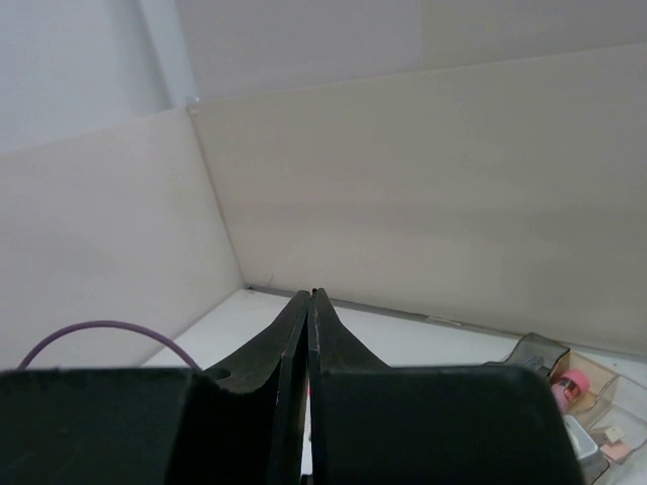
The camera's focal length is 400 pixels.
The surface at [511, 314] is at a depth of 0.88 meters.
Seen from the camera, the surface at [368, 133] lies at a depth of 0.86 meters.
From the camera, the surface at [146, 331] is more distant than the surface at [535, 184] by 0.28 meters.
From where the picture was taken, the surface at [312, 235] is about 1.07 meters away.
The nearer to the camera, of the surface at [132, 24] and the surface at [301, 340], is the surface at [301, 340].
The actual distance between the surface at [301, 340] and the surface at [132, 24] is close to 1.12 meters.
